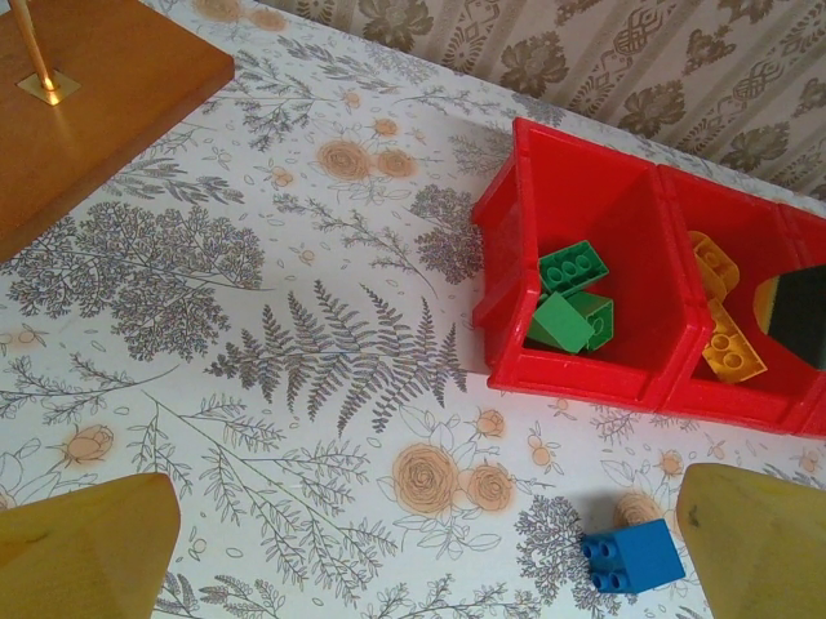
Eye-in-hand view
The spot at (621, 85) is 0.034 m above the tabletop.
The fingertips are 0.193 m off the tabletop.
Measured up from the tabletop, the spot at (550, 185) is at 0.039 m.
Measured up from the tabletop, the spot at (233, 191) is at 0.000 m.
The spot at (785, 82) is 0.093 m above the tabletop.
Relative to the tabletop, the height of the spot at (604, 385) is 0.038 m.
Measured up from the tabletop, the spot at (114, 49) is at 0.018 m.
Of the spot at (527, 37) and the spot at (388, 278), the spot at (527, 37) is higher.
